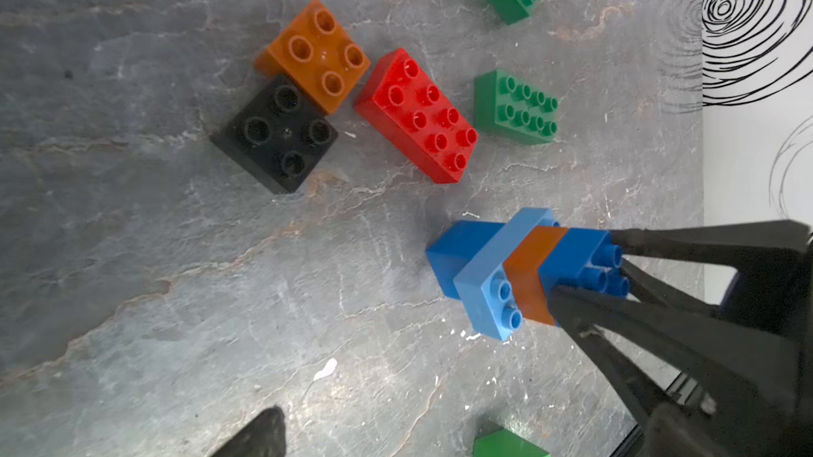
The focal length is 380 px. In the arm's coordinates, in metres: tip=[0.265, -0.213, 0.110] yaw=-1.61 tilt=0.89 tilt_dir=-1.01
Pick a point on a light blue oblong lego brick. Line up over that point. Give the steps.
Light blue oblong lego brick: at (480, 281)
Spot straight below the gripper: (297, 329)
Offset right in the image ≈ 0.060 m
Offset up in the image ≈ 0.018 m
Image right, in the arm's axes = (cos(yaw), sin(yaw)) = (cos(-1.61), sin(-1.61)) = (-0.039, -0.999)
Image up, in the arm's axes = (-sin(yaw), cos(yaw)) = (0.999, -0.039)
Move = offset right × image right + offset up × image up = 0.060 × (-0.039, -0.999) + 0.018 × (0.999, -0.039) = (0.016, -0.061) m
Goal = tip + move = (0.265, -0.213) + (0.016, -0.061) = (0.281, -0.274) m
Distance to move = √(0.016² + (-0.061)²) = 0.063 m
Lined up before the move (within 0.02 m)? 0.063 ≥ 0.02, so no
